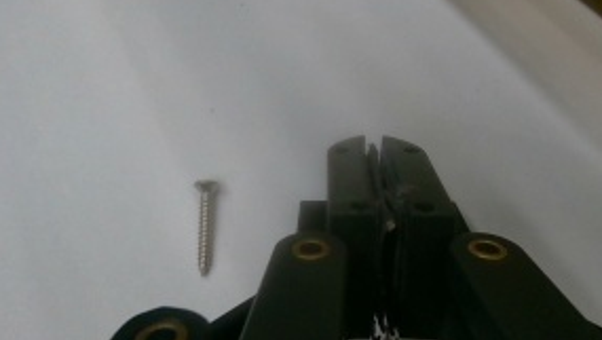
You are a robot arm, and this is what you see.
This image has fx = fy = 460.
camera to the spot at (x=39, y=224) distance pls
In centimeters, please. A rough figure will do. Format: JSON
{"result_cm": 13}
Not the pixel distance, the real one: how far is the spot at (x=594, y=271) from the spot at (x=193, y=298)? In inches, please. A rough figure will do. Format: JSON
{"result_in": 4}
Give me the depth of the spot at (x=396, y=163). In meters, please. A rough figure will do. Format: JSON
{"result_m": 0.09}
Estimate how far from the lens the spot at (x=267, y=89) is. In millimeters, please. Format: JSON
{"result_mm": 141}
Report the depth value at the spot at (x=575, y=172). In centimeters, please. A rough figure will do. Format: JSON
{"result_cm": 12}
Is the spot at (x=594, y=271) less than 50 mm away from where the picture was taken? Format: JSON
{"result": false}
